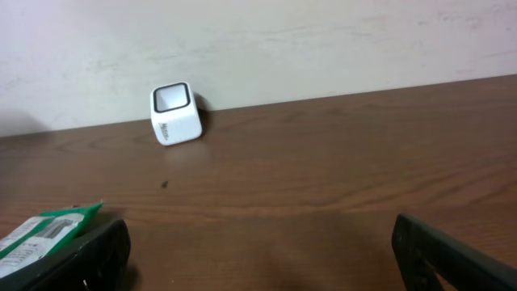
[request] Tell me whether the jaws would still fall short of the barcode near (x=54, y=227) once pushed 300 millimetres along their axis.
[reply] No.
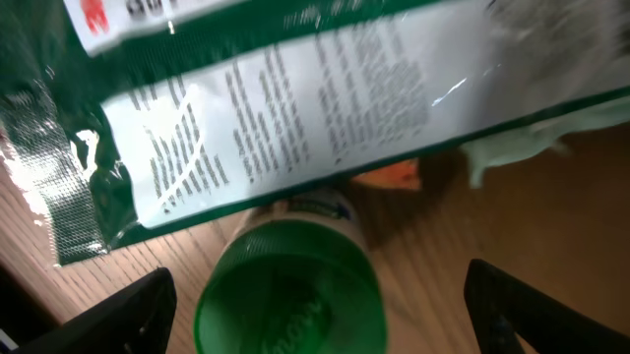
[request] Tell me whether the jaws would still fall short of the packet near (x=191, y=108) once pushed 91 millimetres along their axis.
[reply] No.
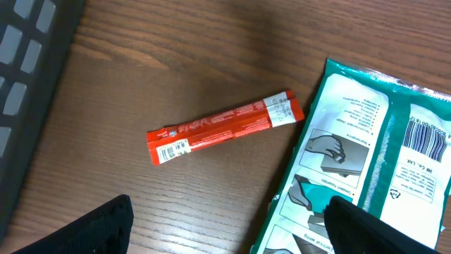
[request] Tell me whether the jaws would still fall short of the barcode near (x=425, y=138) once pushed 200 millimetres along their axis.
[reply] No.
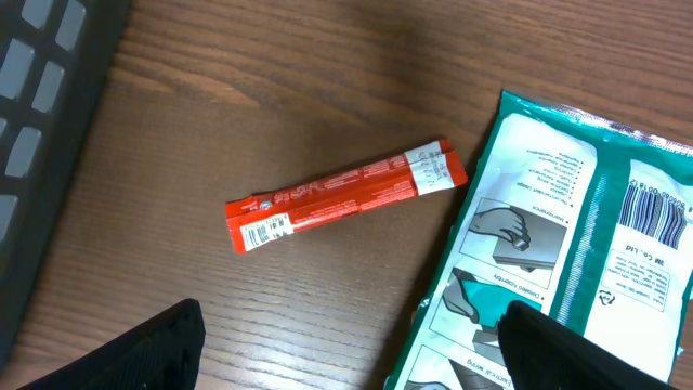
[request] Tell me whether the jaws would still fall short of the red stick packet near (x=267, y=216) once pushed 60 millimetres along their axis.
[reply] Yes.
